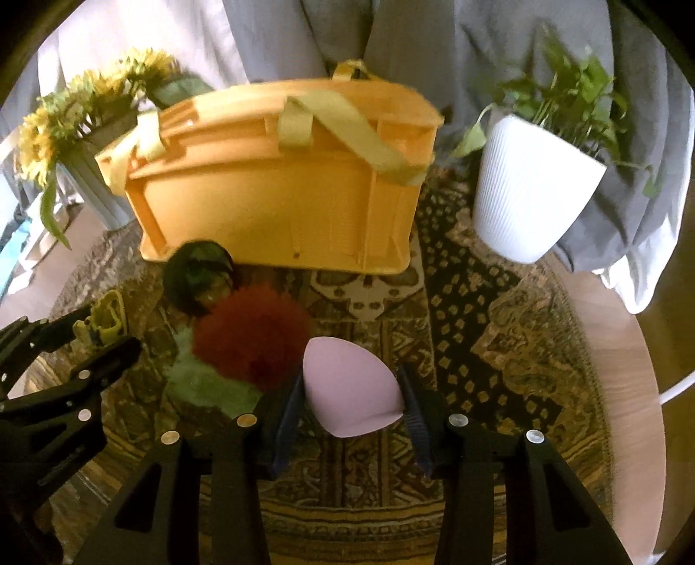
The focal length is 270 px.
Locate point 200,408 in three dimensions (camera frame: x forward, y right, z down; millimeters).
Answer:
(161, -110, 80)

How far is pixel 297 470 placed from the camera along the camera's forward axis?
143mm

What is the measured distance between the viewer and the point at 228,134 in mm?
139

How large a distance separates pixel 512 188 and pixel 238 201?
0.824 ft

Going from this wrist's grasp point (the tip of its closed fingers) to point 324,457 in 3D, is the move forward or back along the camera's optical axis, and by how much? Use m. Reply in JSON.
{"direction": "forward", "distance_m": 0.021}

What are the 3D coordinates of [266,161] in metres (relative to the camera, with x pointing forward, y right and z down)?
(0.161, -0.059, -0.094)

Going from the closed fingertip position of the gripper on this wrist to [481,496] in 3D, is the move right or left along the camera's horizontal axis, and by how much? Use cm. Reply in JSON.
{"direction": "right", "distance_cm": 2.9}

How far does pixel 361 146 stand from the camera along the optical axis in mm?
135

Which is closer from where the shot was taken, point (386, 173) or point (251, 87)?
point (386, 173)

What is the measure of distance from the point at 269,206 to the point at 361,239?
0.080 m

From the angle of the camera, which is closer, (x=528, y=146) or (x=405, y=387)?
(x=405, y=387)

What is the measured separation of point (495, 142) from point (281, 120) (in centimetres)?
20.0

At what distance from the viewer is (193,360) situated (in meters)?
0.128

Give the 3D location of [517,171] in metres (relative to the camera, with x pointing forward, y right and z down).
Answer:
(0.196, 0.155, -0.119)

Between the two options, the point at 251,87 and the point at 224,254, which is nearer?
the point at 224,254

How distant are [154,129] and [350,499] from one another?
280 millimetres

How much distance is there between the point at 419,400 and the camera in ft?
0.284

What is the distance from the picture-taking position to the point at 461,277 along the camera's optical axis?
0.812ft

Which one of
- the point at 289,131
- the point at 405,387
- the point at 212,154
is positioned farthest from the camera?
the point at 212,154

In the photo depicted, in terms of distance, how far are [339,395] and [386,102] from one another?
307mm

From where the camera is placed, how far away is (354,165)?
0.161 metres

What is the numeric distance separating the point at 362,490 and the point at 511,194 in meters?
0.282

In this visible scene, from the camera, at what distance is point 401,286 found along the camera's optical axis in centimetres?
23.7

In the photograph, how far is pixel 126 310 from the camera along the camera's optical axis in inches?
8.05

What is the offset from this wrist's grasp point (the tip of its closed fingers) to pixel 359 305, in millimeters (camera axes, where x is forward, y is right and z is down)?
(93, 6, -31)

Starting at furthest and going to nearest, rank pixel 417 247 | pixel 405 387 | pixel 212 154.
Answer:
pixel 417 247
pixel 212 154
pixel 405 387

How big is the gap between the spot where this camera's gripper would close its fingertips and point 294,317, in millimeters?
46
